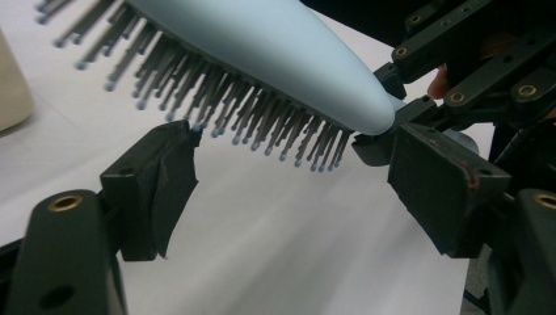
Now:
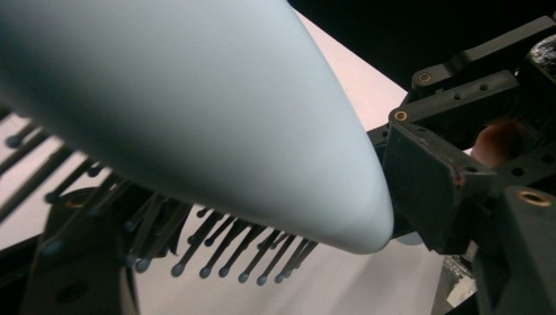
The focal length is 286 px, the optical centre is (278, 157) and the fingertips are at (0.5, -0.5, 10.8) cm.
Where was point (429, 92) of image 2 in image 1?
[421, 27]
